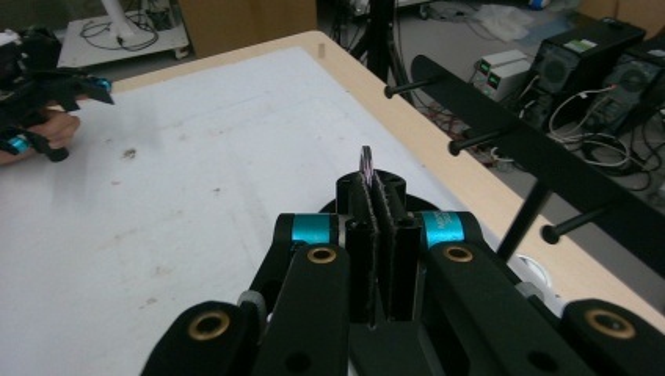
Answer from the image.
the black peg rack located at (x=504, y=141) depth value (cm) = 20.4
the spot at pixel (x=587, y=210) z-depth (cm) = 17.0
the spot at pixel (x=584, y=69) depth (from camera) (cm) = 123.4
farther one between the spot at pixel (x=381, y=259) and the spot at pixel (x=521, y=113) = spot at pixel (x=521, y=113)
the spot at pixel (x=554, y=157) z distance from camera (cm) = 18.0
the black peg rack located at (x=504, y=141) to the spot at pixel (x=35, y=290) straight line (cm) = 44.0
